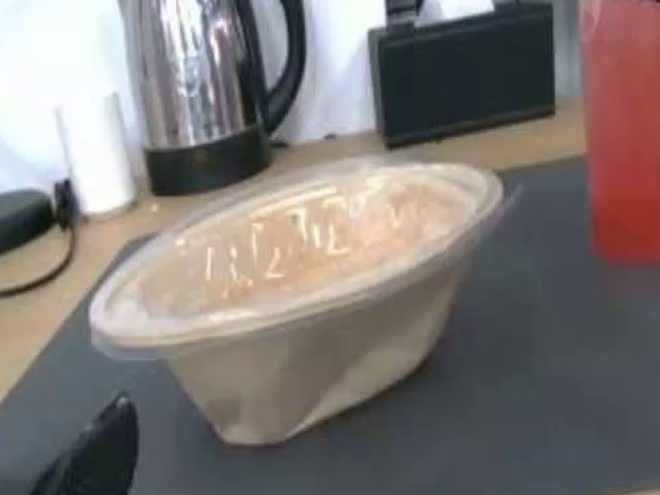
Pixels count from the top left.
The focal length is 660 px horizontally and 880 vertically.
1. depth of the spot at pixel (303,268)
Reply in plain English.
Depth: 37.9cm.
2. How far from the camera would you say the spot at pixel (502,133) is? Reply in plain English.
Approximately 73.6cm.
3. What's the camera's distance to the spot at pixel (19,332)? Reply in plain English.
The spot at pixel (19,332) sits about 51.5cm away.
4. I'd like the distance from the camera to the spot at pixel (78,28). Reply in plain English.
The spot at pixel (78,28) sits about 88.1cm away.
5. How much distance separates the camera from the spot at pixel (223,326)? Reply in plain English.
I'd say 25.0cm.
6. How far does the spot at pixel (510,350) lie from the point of view of this shot? Reply in plain English.
34.2cm from the camera.
7. In the actual world, the spot at pixel (498,417) is how far from the spot at pixel (510,350)? Reply in plain English.
I get 5.2cm.
8. What is the distance between the spot at pixel (223,326) and the spot at pixel (303,268), measured point to point? Reply in plain English.
~13.3cm
